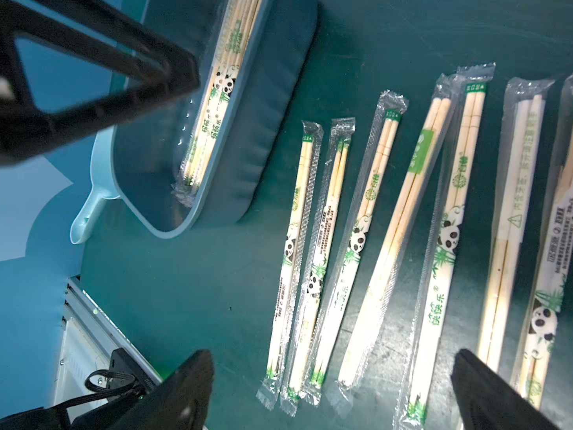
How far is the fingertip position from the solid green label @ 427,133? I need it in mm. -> 149
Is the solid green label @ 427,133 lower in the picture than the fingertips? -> no
